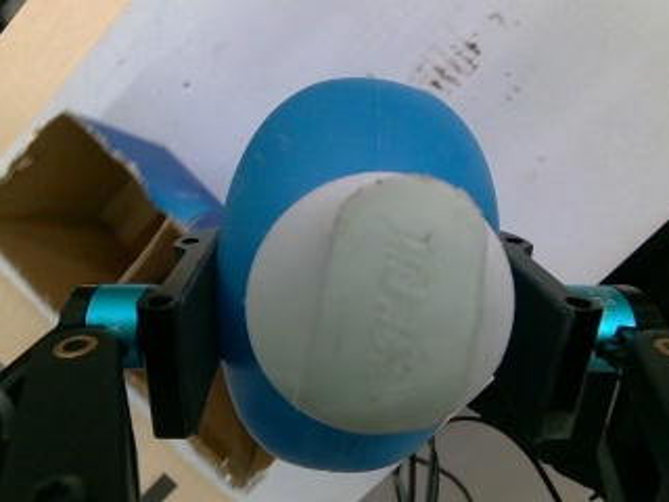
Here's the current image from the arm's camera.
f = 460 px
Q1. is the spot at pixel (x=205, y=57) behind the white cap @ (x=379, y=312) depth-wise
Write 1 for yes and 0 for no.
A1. 1

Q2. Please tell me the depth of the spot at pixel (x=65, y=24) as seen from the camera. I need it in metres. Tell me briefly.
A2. Around 0.430 m.

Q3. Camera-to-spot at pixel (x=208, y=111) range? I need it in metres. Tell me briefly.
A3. Close to 0.430 m.

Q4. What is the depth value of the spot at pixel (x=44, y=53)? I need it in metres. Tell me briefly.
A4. 0.433 m from the camera.

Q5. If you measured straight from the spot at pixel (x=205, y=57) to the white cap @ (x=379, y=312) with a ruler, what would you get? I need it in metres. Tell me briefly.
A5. Roughly 0.429 m.

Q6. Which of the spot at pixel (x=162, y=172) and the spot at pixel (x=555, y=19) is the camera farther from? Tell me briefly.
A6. I'd go with the spot at pixel (x=555, y=19).

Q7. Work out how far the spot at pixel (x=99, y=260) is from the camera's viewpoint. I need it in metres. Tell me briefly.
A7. Depth: 0.369 m.

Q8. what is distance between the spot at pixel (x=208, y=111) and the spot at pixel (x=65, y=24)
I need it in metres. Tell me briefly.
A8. It comes to 0.169 m.

